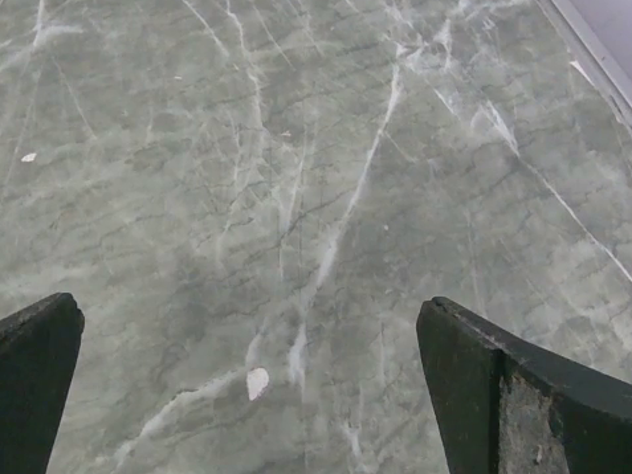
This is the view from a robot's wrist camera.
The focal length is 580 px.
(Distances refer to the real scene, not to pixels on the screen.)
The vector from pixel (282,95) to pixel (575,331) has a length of 15.6 centimetres.
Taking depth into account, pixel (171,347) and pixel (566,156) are 19.2 centimetres apart.
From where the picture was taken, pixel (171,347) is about 19.9 centimetres away.
